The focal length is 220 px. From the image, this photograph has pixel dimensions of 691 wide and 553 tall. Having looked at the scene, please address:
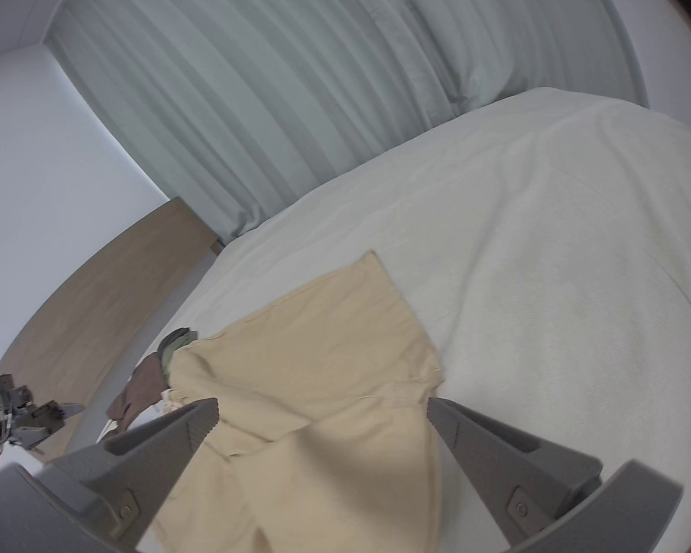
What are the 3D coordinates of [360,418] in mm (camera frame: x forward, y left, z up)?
(132, -12, -93)

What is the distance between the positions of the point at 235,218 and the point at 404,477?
1403 millimetres

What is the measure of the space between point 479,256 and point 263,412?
0.906 feet

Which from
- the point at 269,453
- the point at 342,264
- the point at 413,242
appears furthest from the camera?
the point at 342,264

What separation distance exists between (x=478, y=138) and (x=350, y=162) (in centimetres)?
65.9

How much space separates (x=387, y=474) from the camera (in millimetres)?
110

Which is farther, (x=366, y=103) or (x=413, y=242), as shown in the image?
(x=366, y=103)

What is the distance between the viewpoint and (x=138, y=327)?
73.7cm

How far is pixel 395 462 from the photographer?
0.112 metres

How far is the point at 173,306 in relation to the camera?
36.61 inches

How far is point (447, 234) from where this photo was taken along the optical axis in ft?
0.961

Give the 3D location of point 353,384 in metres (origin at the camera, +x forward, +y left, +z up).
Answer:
(0.189, -0.009, -0.096)

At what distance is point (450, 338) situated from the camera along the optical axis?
179 mm

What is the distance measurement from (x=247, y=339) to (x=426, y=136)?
3.097ft

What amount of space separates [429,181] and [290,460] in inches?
20.09

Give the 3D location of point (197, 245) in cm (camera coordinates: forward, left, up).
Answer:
(117.4, 88.5, 20.0)

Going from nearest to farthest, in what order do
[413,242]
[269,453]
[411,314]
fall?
[269,453], [411,314], [413,242]

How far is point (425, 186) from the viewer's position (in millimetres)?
443

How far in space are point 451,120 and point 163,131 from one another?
1456 millimetres

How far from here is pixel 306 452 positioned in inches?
5.01

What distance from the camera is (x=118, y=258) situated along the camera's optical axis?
74.9cm

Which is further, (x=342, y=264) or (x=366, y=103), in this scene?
(x=366, y=103)

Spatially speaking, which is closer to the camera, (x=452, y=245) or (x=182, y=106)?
(x=452, y=245)
